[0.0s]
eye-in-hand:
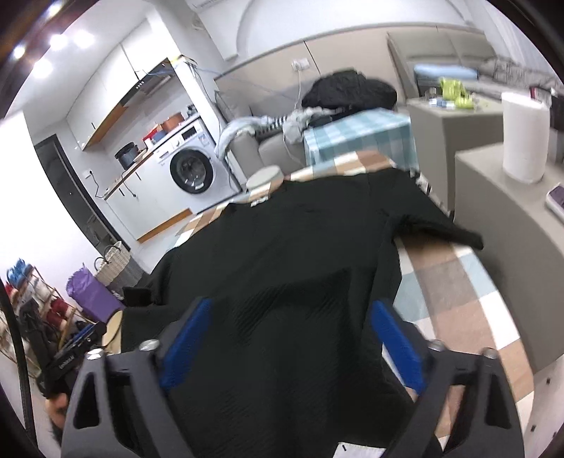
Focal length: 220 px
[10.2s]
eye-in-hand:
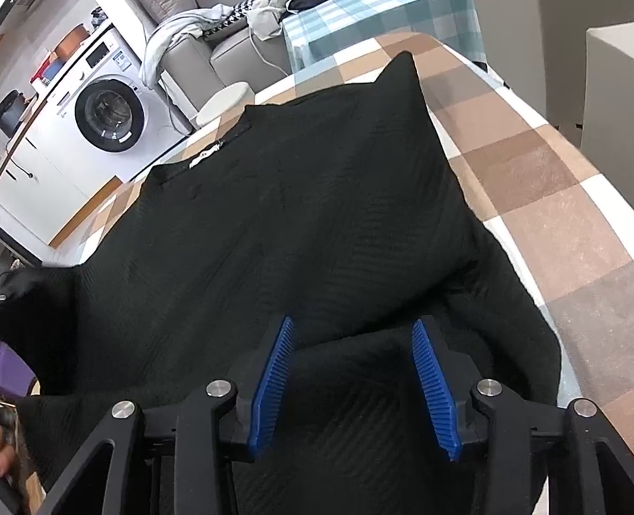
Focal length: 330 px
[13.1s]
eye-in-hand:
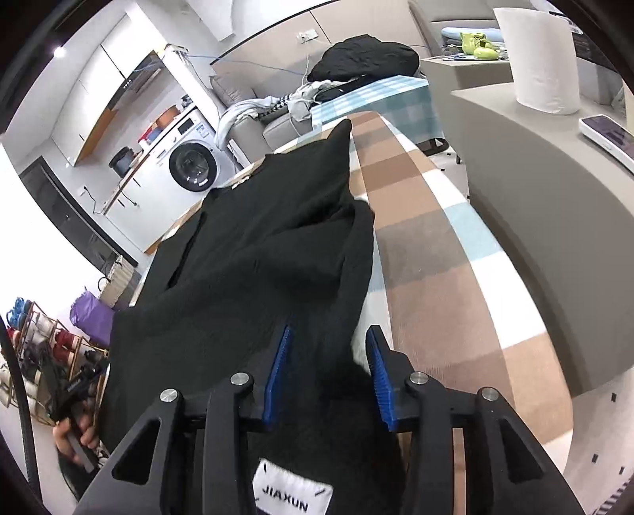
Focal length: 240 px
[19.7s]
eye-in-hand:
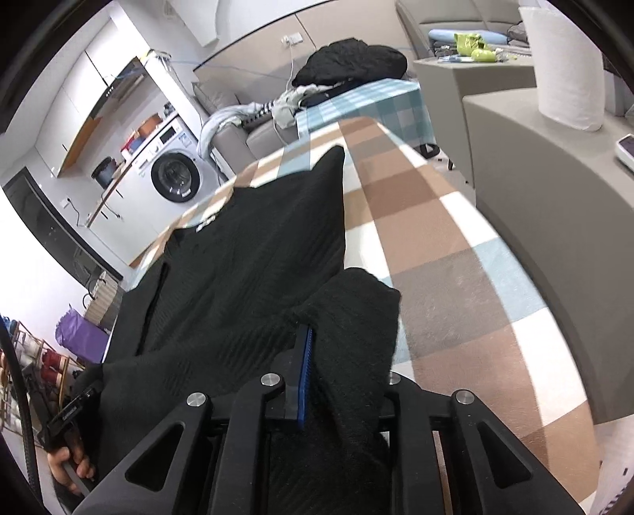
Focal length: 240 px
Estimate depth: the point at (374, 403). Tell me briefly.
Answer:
Roughly 0.09 m from the viewpoint.
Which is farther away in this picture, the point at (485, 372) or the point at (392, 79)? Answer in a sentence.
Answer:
The point at (392, 79) is the more distant one.
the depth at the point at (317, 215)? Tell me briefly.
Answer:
Close to 0.25 m.
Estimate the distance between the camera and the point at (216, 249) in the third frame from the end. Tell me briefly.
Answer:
0.33 m, roughly.
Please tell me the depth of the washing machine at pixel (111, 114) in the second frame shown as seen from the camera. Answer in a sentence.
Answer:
I'd say 2.00 m.
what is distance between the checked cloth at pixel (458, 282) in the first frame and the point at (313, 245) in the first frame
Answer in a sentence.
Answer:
That's roughly 0.24 m.
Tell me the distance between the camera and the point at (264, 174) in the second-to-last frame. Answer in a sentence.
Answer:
Its depth is about 0.49 m.
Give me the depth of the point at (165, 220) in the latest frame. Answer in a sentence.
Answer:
The point at (165, 220) in the latest frame sits about 2.39 m away.
